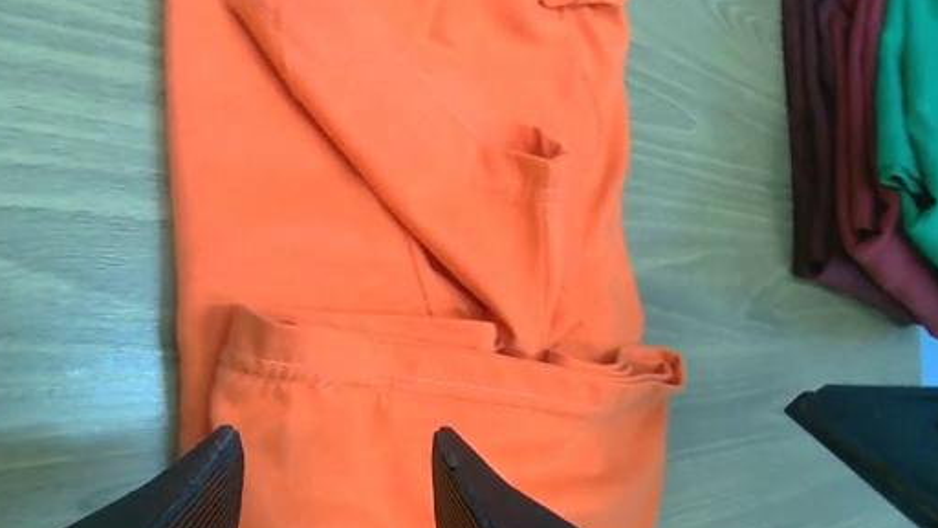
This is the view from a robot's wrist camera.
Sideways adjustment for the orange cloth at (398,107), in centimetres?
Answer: 1.8 centimetres to the right
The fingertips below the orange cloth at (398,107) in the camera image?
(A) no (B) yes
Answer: B
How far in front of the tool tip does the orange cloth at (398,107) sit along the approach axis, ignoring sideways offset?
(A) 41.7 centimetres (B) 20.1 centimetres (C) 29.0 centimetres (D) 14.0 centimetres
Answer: D
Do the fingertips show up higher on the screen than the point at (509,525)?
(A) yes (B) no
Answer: A
